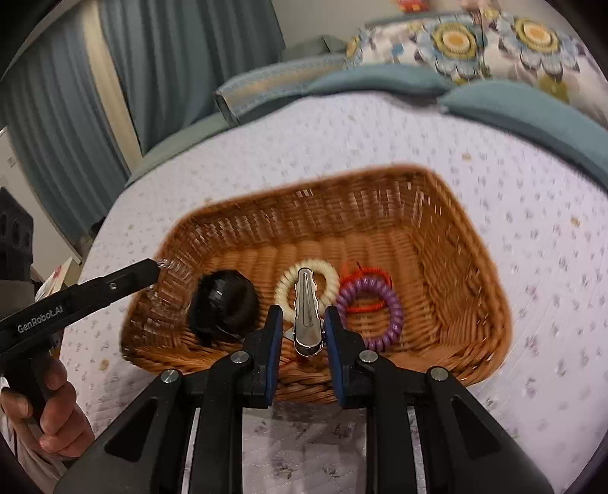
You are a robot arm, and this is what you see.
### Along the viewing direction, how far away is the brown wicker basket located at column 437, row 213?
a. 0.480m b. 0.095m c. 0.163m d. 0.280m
c

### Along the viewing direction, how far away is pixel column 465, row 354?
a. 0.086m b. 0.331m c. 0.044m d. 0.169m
a

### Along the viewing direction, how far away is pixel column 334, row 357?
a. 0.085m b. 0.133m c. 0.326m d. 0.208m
a

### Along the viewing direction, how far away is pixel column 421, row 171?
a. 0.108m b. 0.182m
b

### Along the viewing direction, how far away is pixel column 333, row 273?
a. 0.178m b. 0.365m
a

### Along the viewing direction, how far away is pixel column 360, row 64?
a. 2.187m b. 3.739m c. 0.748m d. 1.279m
c

